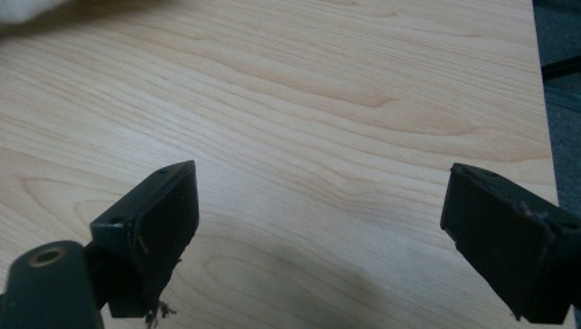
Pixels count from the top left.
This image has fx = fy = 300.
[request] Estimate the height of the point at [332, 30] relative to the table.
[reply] 0.0 cm
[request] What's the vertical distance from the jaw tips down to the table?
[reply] 3.0 cm
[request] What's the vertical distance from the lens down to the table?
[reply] 12.8 cm
